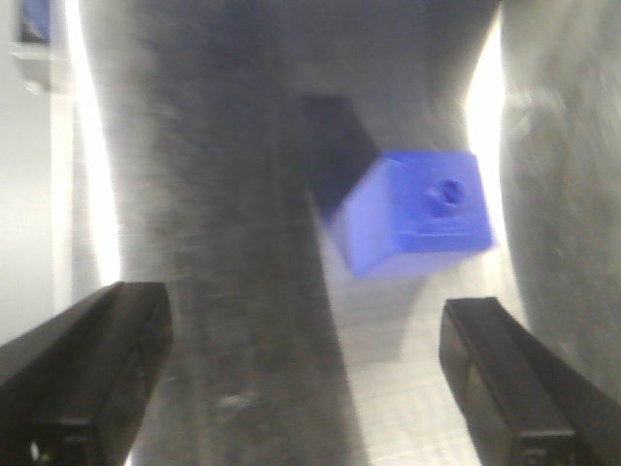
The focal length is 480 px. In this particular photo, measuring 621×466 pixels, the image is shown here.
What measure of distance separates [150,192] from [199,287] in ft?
0.181

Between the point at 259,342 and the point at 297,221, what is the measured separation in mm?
64

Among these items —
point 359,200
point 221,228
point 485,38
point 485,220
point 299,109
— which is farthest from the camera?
point 485,38

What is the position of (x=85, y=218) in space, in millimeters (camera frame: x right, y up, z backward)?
(-104, -3, -235)

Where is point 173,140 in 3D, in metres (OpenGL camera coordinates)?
(-0.067, 0.038, -0.257)

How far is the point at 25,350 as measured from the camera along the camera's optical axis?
8.1 cm

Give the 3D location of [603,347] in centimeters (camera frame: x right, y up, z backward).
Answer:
(16.3, -7.3, -25.9)

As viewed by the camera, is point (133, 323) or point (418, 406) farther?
point (418, 406)

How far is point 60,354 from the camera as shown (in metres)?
0.084

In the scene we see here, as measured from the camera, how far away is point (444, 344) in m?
0.111

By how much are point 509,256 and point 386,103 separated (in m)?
0.112

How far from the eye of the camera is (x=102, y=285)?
22.8cm

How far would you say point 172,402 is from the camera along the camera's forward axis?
0.715 ft

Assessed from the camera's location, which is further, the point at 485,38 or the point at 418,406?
the point at 485,38

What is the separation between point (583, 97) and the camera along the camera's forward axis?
12.26 inches

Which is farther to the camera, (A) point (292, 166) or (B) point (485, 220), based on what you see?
(A) point (292, 166)

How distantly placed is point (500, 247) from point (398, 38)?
0.142 metres

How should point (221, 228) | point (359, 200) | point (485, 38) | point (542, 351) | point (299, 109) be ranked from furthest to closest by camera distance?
point (485, 38)
point (299, 109)
point (221, 228)
point (359, 200)
point (542, 351)

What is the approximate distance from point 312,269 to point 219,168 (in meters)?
0.073

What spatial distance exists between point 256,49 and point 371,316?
166mm

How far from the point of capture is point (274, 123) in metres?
0.270

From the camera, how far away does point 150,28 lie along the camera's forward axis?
27.6 centimetres

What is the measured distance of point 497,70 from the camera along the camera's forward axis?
1.002ft
